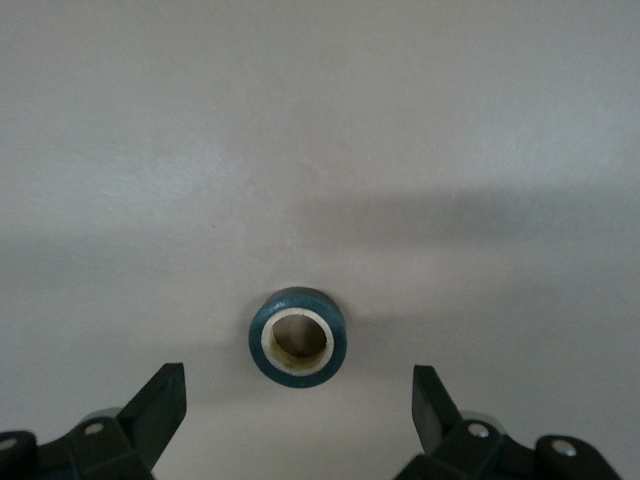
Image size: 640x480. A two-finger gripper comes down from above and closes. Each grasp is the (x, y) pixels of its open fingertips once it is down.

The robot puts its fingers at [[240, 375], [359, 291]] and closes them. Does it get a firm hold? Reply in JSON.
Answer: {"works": true}

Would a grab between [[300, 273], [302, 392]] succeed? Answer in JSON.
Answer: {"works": true}

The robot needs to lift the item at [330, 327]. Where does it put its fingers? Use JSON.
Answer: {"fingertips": [[234, 323], [365, 344]]}

